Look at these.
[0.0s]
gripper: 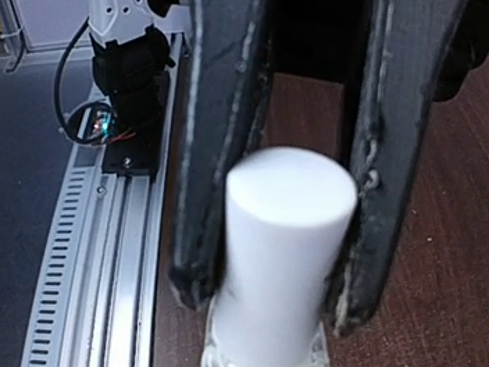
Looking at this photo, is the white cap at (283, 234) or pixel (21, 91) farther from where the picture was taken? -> pixel (21, 91)
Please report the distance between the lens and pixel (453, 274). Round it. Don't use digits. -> forty-five centimetres
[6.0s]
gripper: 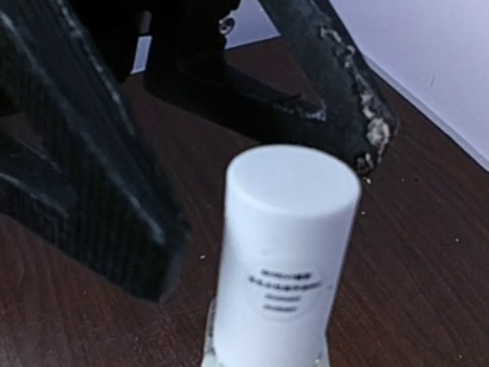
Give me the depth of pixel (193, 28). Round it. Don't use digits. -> twelve centimetres
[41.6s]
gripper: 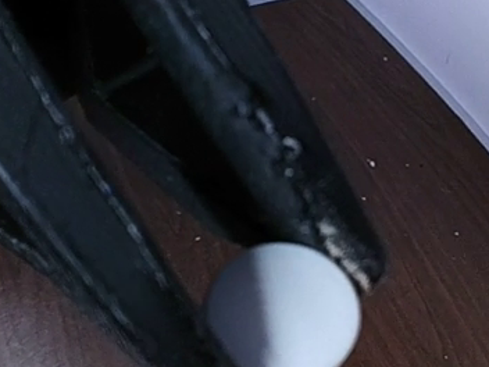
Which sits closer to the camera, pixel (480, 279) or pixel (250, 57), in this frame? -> pixel (250, 57)
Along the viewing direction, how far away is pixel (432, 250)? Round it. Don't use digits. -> fifty-one centimetres
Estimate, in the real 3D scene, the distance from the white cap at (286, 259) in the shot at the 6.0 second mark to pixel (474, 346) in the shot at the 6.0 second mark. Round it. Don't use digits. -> forty-eight centimetres
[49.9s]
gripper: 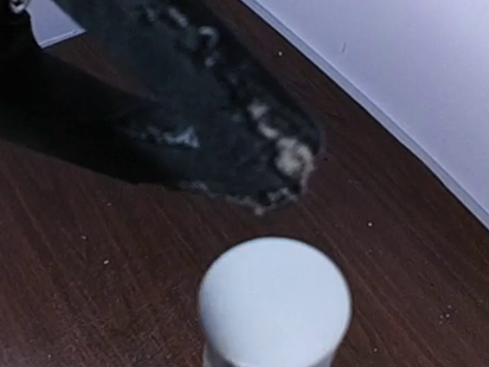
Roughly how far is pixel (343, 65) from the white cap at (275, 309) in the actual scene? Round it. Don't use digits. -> seventy centimetres
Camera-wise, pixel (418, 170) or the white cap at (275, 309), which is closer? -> the white cap at (275, 309)
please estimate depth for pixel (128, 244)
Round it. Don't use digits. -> fifty centimetres
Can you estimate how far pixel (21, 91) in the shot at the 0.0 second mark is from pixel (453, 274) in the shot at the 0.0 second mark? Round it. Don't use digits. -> sixty-five centimetres
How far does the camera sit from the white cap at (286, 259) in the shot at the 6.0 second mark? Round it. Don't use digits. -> five centimetres
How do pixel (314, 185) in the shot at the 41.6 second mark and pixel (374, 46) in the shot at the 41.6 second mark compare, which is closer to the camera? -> pixel (314, 185) in the shot at the 41.6 second mark
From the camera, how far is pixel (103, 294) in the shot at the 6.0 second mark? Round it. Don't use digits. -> forty-seven centimetres
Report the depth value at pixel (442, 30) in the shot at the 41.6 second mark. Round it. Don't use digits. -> sixty-five centimetres
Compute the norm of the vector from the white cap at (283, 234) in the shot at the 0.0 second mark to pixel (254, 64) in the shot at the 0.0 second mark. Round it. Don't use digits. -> two centimetres
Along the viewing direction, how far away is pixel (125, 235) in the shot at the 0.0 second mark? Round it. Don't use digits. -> fifty centimetres
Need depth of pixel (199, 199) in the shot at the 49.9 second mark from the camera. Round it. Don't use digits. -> fifty-four centimetres
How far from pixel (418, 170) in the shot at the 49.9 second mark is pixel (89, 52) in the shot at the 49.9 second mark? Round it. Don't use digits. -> fifty centimetres
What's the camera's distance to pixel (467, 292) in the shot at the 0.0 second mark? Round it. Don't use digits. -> forty-three centimetres
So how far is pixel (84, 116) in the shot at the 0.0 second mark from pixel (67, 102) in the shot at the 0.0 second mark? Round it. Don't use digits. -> five centimetres
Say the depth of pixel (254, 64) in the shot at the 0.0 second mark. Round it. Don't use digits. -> six centimetres
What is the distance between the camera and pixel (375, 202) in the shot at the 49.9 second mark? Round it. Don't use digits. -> fifty-seven centimetres
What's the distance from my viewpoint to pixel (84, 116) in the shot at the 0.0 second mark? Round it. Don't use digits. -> sixty-three centimetres
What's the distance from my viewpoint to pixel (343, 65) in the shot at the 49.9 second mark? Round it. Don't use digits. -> seventy centimetres
